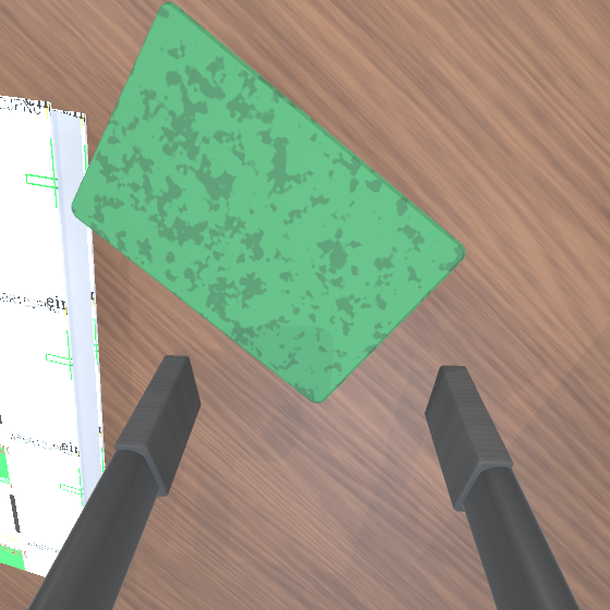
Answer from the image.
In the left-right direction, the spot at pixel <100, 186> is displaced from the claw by 0.06 m to the left.
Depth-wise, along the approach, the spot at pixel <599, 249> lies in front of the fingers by 0.02 m.
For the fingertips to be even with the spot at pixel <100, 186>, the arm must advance 0.01 m.
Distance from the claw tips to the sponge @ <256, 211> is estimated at 0.07 m.
